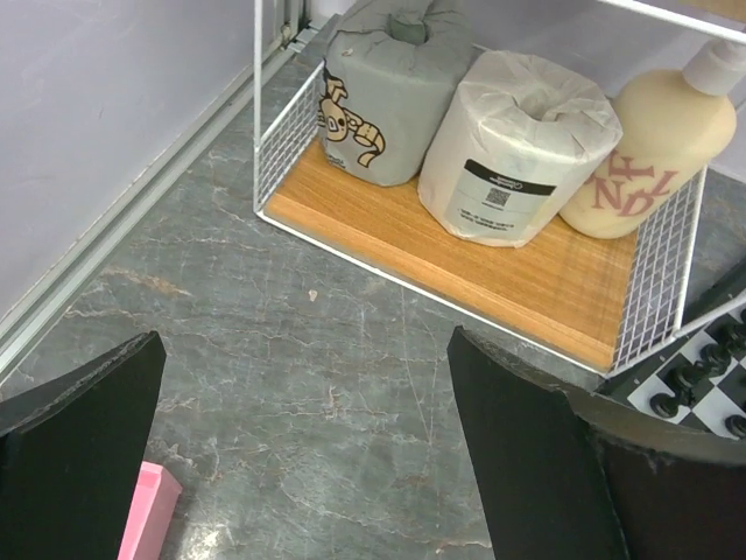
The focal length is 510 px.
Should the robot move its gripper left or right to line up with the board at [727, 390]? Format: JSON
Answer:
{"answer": "right"}
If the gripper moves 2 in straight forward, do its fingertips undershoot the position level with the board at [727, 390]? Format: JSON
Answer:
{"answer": true}
